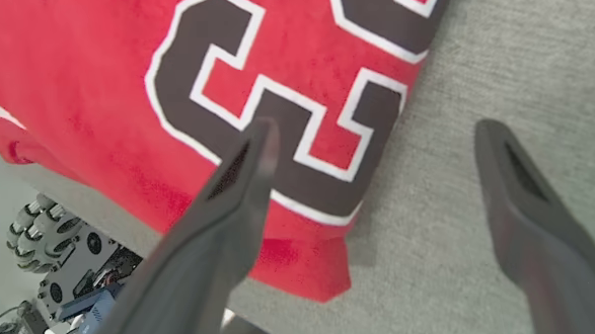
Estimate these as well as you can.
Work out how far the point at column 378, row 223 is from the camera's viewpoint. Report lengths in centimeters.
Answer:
about 16.5 centimeters
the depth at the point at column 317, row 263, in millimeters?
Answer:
about 154 millimeters
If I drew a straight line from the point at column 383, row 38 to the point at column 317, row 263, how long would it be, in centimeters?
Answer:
about 7.1 centimeters
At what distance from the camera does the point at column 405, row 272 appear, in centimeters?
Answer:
about 16.6 centimeters
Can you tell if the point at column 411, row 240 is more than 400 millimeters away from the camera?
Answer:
nope
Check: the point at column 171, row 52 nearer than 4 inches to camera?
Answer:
nope
